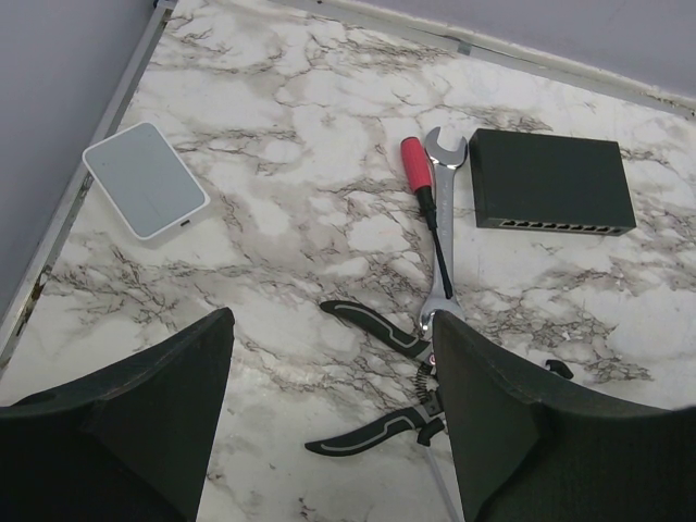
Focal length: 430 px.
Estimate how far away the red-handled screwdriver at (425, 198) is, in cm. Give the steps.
Actual size ≈ 16.2 cm
Edge pixels: (408, 137), (453, 293)
Apparent size = √((453 − 408)² + (293 − 137)²) = 162 px
Depth = focal length × actual size ÷ apparent size = 430 × 16.2 ÷ 162 = 43.0 cm
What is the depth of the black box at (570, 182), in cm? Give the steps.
Actual size ≈ 16.0 cm
Edge pixels: (472, 177), (626, 186)
Apparent size = √((626 − 472)² + (186 − 177)²) = 154 px
Depth = focal length × actual size ÷ apparent size = 430 × 16.0 ÷ 154 = 44.7 cm
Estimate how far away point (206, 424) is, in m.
0.120
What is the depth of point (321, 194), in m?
0.408
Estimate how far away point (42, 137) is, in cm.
36.6
